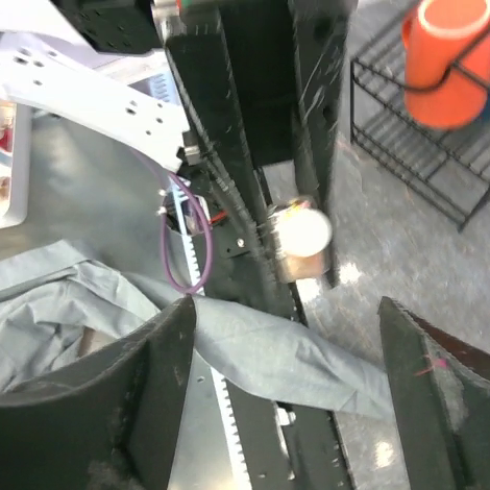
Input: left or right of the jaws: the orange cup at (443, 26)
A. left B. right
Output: B. right
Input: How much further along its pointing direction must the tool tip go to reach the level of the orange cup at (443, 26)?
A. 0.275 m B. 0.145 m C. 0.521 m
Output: A. 0.275 m
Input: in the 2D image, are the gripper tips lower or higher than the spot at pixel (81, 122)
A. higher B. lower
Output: B. lower
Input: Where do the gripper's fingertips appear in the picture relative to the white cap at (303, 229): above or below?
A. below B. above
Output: A. below
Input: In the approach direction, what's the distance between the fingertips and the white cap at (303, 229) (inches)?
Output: 0.6 in
